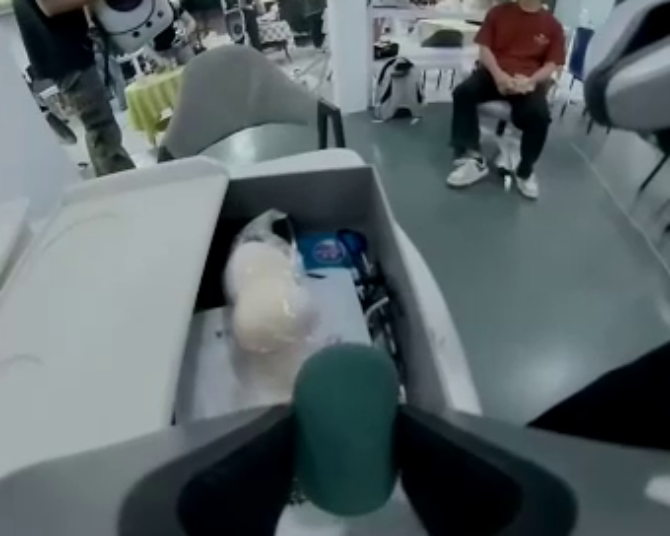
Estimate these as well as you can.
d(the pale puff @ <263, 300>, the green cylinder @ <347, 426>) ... 65 millimeters
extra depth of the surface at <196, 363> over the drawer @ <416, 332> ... 23 millimeters
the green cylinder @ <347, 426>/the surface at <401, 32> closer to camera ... the green cylinder @ <347, 426>
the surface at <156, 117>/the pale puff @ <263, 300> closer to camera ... the pale puff @ <263, 300>
